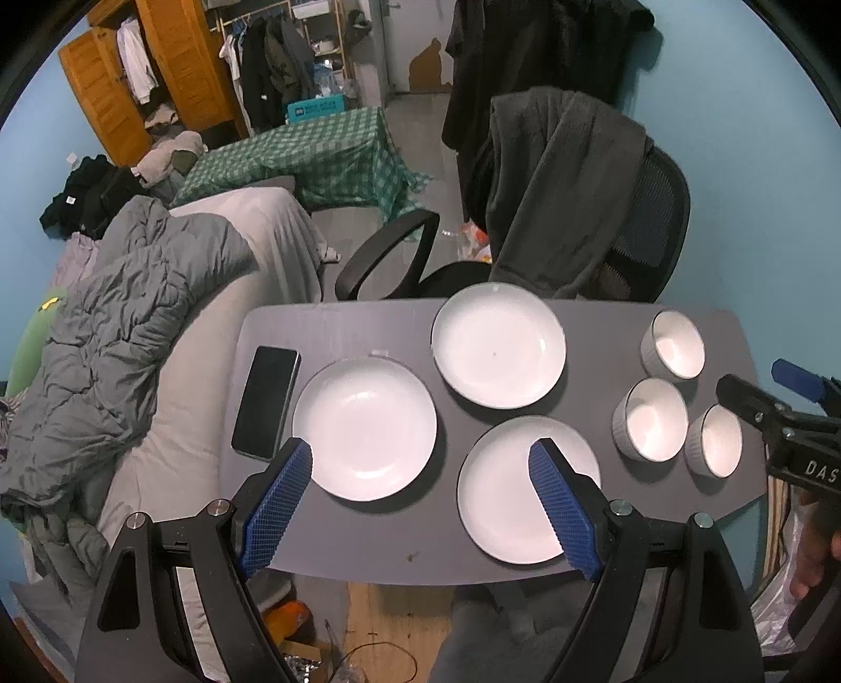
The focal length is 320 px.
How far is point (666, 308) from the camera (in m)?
0.413
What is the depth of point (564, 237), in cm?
52.4
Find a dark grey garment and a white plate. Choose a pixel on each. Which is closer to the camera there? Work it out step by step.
Dark grey garment: pixel (567, 157), depth: about 41.7 cm
White plate: pixel (366, 421), depth: about 36.9 cm
Compare the depths: 36.9 < 41.7
Closer: white plate
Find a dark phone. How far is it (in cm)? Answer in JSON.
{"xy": [267, 394], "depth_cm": 38.9}
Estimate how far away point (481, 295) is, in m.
0.406
